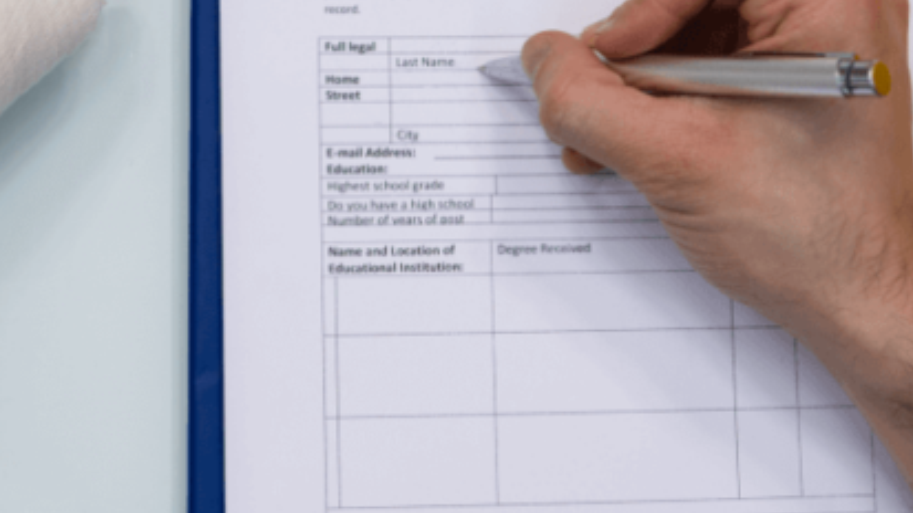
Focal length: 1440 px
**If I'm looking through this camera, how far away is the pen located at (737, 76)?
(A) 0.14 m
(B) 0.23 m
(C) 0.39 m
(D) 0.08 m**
(C)

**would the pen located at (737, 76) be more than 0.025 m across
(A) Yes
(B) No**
(B)

